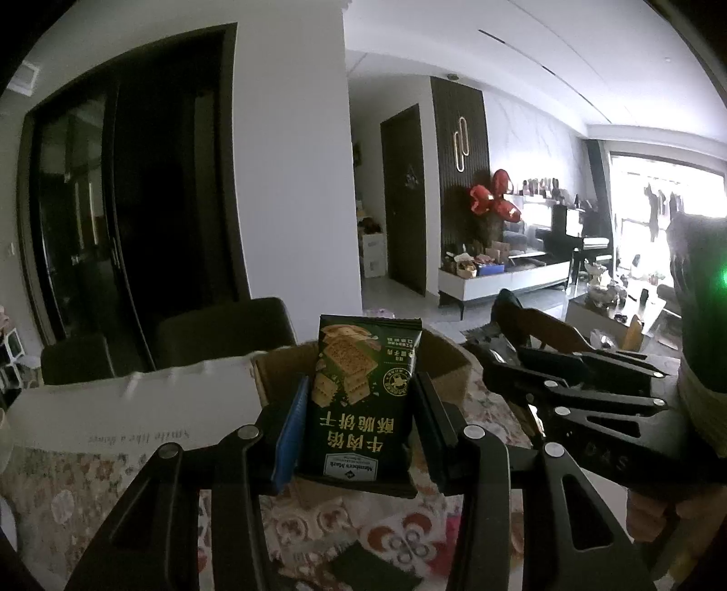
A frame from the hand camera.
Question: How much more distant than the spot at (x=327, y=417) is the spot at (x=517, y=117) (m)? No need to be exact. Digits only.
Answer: 2.19

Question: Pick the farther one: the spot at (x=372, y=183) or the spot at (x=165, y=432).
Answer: spot at (x=372, y=183)

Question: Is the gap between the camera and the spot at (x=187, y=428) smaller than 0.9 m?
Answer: Yep.

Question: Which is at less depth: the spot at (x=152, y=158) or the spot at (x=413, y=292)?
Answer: spot at (x=152, y=158)

